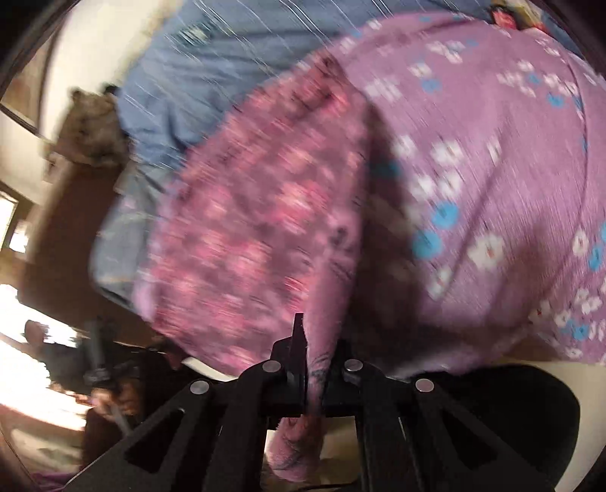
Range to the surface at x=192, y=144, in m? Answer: 0.597 metres.
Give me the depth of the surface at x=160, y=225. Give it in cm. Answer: 48.6 centimetres.
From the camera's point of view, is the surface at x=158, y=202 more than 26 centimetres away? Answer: Yes.
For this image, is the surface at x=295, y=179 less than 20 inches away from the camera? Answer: Yes.
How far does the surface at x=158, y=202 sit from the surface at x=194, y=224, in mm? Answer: 380 millimetres.
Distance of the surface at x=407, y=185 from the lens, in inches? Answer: 6.1 inches.
